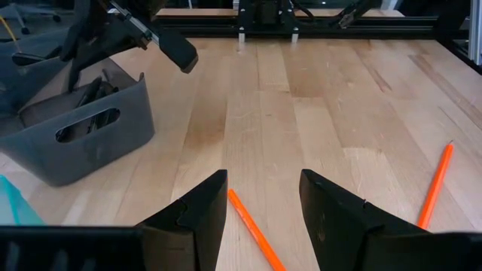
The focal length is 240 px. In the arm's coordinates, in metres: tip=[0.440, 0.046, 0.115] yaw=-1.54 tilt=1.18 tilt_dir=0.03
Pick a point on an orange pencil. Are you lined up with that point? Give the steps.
Orange pencil: at (268, 252)
Going straight down, the gripper lands: below the picture
Error right in the picture ≈ 0.010 m
Error up in the picture ≈ 0.017 m
Picture right, in the arm's axes = (cos(yaw), sin(yaw)) = (cos(-1.54), sin(-1.54)) = (0.031, -1.000)
Picture up, in the arm's axes = (-sin(yaw), cos(yaw)) = (1.000, 0.031)
Move = error right × picture right + error up × picture up = 0.010 × (0.031, -1.000) + 0.017 × (1.000, 0.031) = (0.017, -0.009) m
Target = tip + move = (0.440, 0.046) + (0.017, -0.009) = (0.457, 0.037) m
Length of the move = √(0.017² + (-0.009)²) = 0.019 m
Lined up (within 0.02 m)? 0.019 < 0.02, so yes
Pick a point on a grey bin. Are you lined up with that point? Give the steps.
Grey bin: at (59, 162)
Going straight down, the gripper lands: below the picture
Error right in the picture ≈ -0.186 m
Error up in the picture ≈ 0.086 m
Picture right, in the arm's axes = (cos(yaw), sin(yaw)) = (cos(-1.54), sin(-1.54)) = (0.031, -1.000)
Picture up, in the arm's axes = (-sin(yaw), cos(yaw)) = (1.000, 0.031)
Move = error right × picture right + error up × picture up = -0.186 × (0.031, -1.000) + 0.086 × (1.000, 0.031) = (0.080, 0.189) m
Target = tip + move = (0.440, 0.046) + (0.080, 0.189) = (0.520, 0.235) m
Length of the move = √(0.080² + 0.189²) = 0.205 m
Lined up (within 0.02 m)? 0.205 ≥ 0.02, so no
